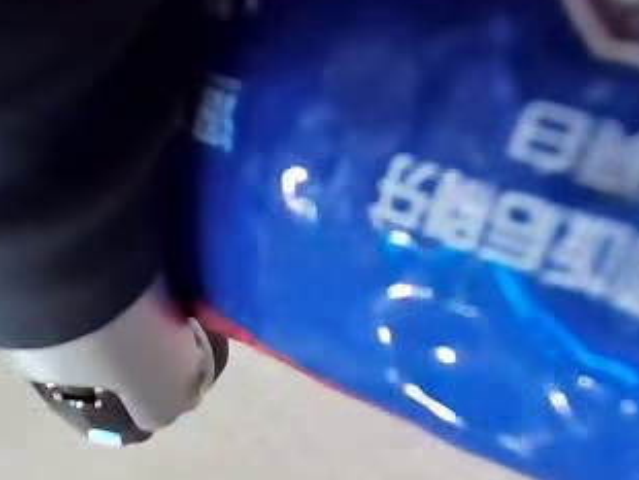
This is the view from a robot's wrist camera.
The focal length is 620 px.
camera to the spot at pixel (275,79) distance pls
7.1 centimetres
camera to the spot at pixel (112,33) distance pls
5.7 centimetres
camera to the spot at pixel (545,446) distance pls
6.8 centimetres
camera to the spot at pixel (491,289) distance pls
6.6 centimetres
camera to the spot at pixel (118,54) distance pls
5.9 centimetres
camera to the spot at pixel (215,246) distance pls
8.1 centimetres
